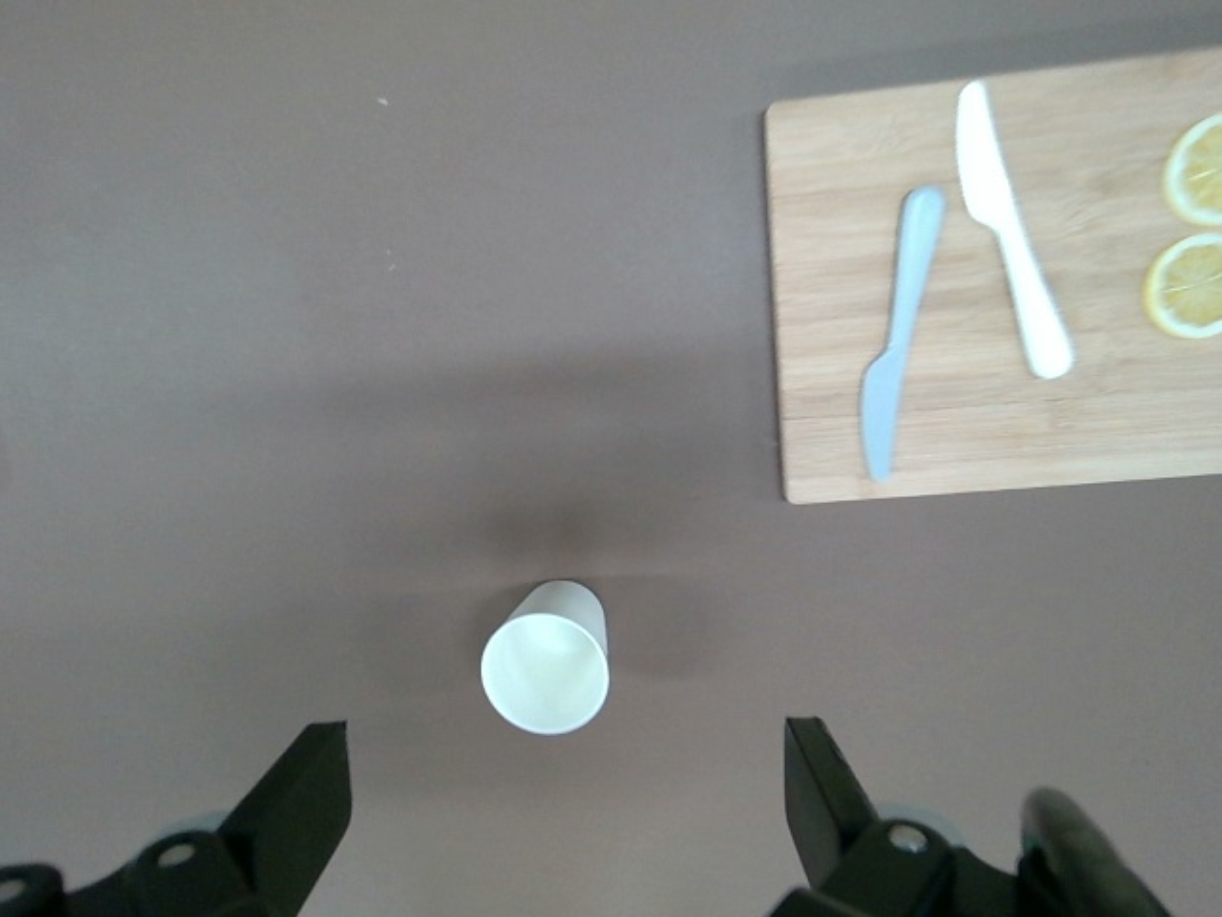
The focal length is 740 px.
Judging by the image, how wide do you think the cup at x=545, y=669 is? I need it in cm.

8.0 cm

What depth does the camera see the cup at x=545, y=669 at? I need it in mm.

478 mm

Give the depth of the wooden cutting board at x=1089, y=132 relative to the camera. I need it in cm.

42.1 cm

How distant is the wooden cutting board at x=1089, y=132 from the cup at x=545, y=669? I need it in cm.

45.8 cm

